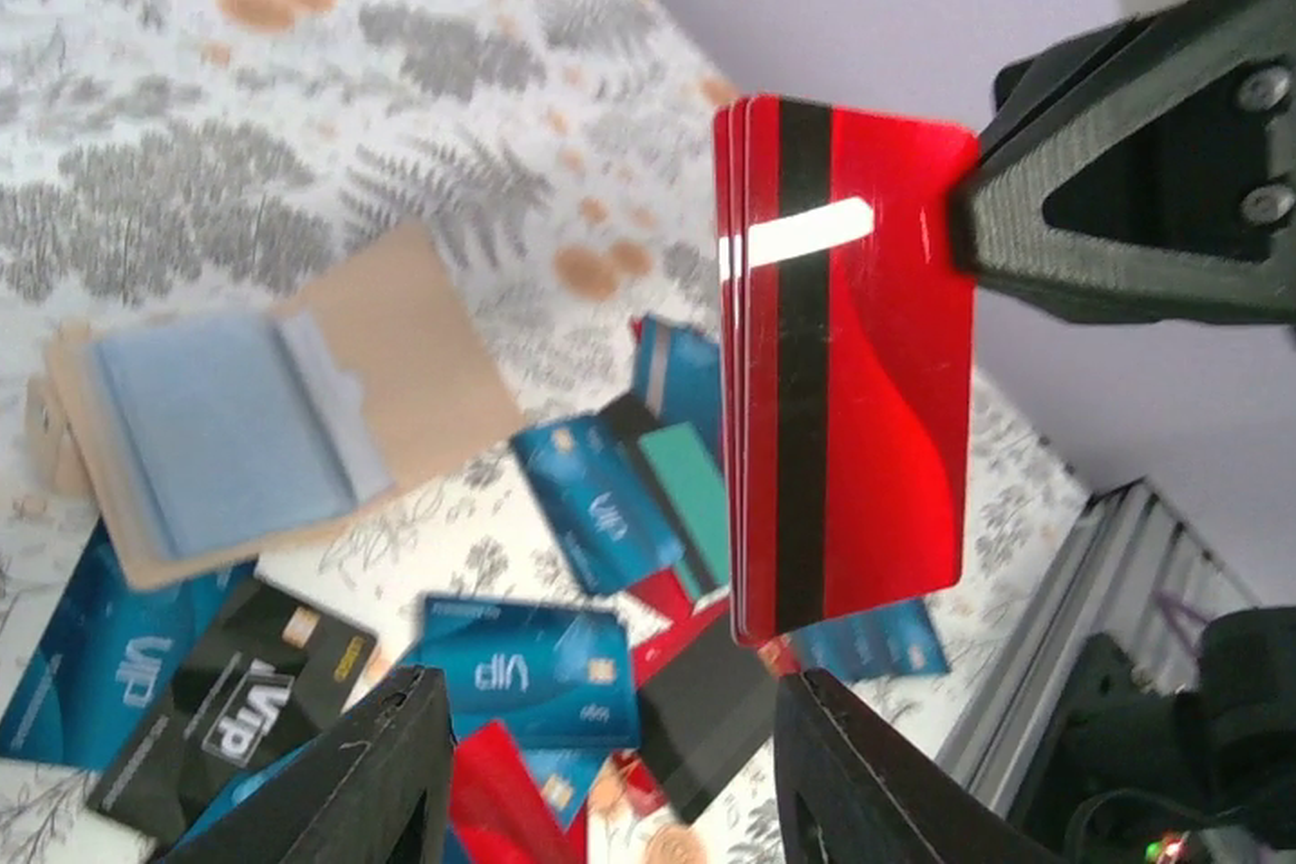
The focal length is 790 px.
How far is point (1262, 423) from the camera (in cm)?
57.9
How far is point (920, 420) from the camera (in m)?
0.14
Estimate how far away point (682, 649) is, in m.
0.35
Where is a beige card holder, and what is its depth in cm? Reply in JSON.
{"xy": [393, 329], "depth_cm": 32.4}
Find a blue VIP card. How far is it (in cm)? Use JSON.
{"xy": [122, 633], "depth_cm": 25.4}
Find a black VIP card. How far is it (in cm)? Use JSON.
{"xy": [264, 678], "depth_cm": 26.6}
